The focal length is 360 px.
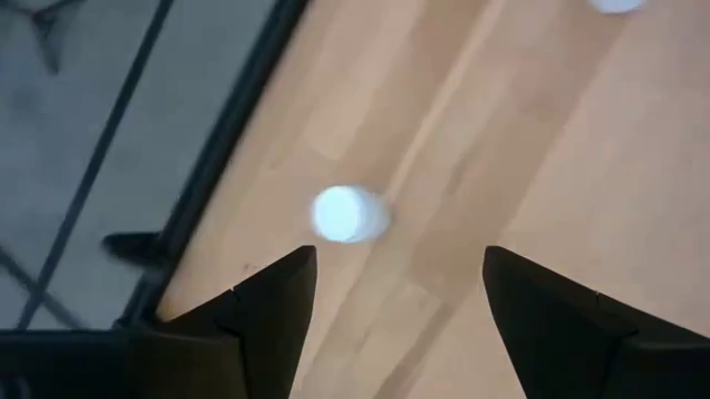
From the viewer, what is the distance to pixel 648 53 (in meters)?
0.256

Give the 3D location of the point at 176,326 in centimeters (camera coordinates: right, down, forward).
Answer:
(-3.2, 2.2, 6.2)

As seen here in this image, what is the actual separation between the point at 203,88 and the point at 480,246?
4.581 feet

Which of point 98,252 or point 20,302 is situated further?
point 20,302

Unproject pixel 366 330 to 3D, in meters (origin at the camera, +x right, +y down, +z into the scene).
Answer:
(0.007, 0.108, 0.300)

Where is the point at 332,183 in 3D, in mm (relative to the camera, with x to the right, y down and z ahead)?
(-23, -17, 320)

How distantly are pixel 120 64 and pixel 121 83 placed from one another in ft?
0.319

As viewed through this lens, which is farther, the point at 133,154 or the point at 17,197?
the point at 17,197

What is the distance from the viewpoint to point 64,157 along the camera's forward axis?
62.69 inches

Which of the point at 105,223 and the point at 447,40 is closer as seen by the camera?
the point at 447,40

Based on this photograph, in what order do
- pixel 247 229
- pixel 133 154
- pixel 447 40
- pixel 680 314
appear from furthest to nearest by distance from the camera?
pixel 133 154 > pixel 247 229 > pixel 447 40 > pixel 680 314

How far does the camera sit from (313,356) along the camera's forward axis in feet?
1.021

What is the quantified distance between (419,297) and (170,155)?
138.8 centimetres

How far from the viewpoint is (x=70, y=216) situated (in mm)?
1512

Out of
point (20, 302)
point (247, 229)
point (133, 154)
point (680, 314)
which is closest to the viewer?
point (680, 314)

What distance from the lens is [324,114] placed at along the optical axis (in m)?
0.328

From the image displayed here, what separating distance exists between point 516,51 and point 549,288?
0.861ft

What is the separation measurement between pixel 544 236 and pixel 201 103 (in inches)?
55.25

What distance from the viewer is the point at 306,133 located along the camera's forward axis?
0.332m

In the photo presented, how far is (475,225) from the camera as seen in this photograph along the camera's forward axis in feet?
0.923

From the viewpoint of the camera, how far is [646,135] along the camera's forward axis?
0.826ft

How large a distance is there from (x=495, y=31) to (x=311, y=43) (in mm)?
164

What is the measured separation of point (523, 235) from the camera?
0.271 m
